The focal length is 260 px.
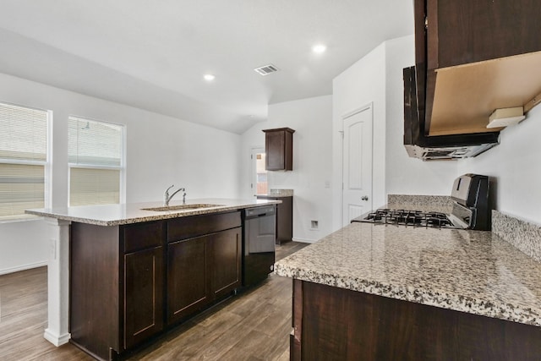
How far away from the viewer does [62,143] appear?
3740 millimetres

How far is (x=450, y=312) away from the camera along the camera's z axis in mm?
596

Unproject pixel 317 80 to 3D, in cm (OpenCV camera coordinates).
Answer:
(74, -158, 413)

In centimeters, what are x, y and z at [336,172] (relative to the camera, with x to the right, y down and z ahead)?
(97, -11, 386)

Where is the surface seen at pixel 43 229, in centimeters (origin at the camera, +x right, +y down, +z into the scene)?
(-316, 68, 363)

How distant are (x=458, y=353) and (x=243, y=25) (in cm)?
293

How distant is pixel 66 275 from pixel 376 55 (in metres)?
3.62

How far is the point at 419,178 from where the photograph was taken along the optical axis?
8.54 ft

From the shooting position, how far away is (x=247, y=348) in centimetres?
185

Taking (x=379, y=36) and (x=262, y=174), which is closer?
(x=379, y=36)

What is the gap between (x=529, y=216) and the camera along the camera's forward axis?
91cm

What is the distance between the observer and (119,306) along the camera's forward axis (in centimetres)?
163

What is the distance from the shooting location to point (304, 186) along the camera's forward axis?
5000 millimetres

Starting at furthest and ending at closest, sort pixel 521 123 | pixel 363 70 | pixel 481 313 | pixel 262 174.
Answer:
pixel 262 174 > pixel 363 70 > pixel 521 123 > pixel 481 313

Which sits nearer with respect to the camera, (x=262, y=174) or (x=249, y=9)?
(x=249, y=9)

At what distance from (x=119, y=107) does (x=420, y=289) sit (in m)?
5.07

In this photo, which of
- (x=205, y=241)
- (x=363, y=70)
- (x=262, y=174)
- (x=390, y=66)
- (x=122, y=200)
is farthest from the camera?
(x=262, y=174)

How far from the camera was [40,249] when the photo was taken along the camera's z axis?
3604 mm

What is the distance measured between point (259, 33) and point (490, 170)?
2432 mm

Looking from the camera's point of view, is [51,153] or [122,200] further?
[122,200]

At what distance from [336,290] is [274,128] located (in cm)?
486

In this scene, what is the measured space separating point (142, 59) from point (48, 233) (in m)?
2.38

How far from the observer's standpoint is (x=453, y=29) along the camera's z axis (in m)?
0.58
